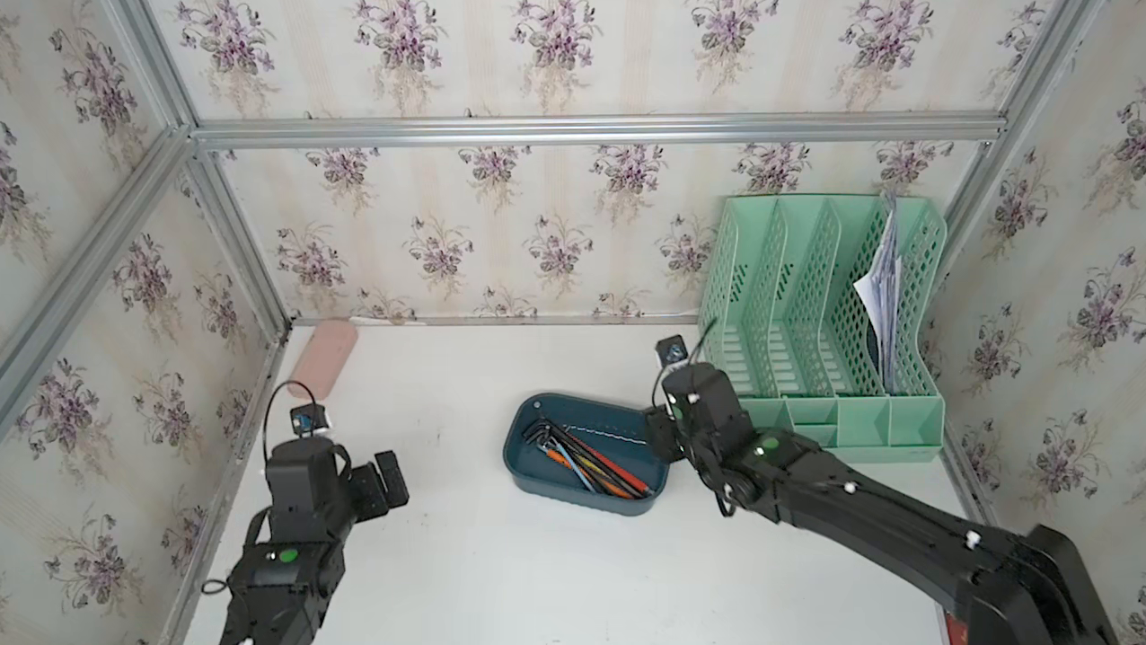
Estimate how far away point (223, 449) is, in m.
1.095
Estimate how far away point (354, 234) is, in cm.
112.9
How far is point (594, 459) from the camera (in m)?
1.018
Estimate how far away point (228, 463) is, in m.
1.081
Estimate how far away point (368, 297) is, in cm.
122.8
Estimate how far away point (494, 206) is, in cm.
109.7
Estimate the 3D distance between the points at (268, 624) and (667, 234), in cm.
87.9
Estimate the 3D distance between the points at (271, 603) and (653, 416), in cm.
44.3
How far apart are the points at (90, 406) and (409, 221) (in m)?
0.536
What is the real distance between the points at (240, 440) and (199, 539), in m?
0.182
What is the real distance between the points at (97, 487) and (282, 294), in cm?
51.5
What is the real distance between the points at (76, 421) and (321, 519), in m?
0.389
